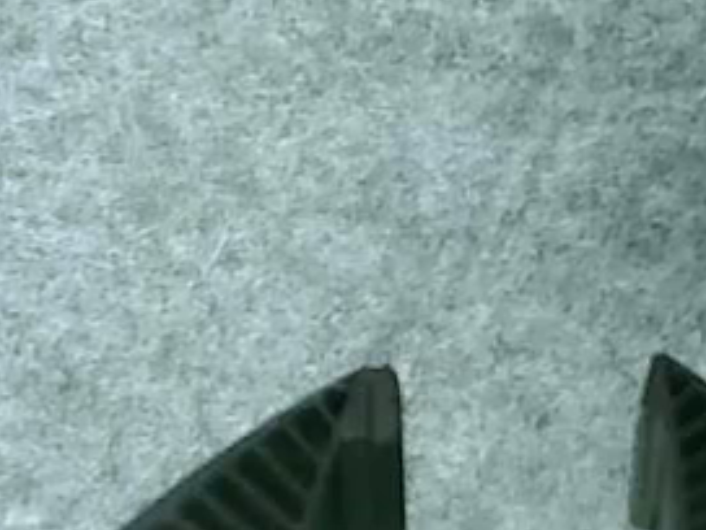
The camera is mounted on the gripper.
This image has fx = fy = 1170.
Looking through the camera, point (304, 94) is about 17.9 cm away.
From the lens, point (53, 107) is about 18.5 cm away.
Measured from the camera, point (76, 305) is 19.2 cm away.
